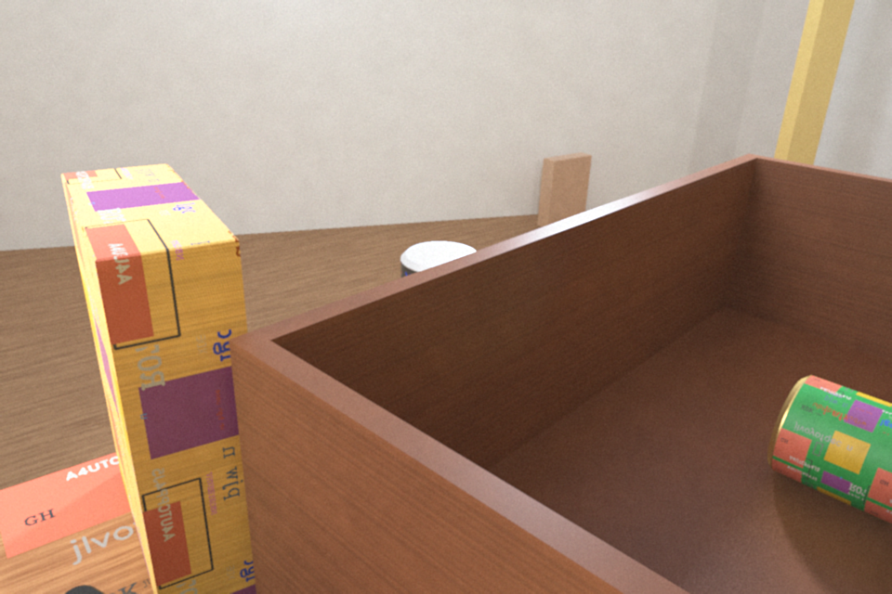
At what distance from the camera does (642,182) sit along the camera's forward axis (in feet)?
14.314

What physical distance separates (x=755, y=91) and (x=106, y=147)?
12.290 ft

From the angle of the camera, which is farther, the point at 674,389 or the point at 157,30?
the point at 157,30

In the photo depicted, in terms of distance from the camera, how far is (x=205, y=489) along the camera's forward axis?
0.353 m

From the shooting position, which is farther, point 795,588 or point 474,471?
point 795,588

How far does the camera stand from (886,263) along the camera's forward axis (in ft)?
2.130

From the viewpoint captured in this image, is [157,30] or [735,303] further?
[157,30]

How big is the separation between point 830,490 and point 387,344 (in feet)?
1.040

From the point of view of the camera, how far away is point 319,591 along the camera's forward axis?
0.327m

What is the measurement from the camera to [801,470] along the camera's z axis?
1.543ft

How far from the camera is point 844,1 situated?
261.6 cm

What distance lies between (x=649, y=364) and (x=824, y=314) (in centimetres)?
20.3

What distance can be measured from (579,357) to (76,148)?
3422 mm

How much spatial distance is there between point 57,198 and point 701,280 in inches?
136.48

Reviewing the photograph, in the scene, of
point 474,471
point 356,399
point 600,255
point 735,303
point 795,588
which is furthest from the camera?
point 735,303

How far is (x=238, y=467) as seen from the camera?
358 millimetres

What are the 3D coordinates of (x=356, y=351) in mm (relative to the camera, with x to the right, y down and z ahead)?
(-47, 28, 363)

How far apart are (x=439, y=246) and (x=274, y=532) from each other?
0.961 feet

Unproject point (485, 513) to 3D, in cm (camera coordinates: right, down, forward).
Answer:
(1.3, 7.0, 22.4)

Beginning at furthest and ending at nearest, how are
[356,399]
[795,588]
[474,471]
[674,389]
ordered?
1. [674,389]
2. [795,588]
3. [356,399]
4. [474,471]

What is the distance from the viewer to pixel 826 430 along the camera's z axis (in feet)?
1.498

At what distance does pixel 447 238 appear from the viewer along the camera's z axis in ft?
12.399

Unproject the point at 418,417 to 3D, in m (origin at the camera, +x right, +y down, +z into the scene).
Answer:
(-0.017, 0.073, 0.420)
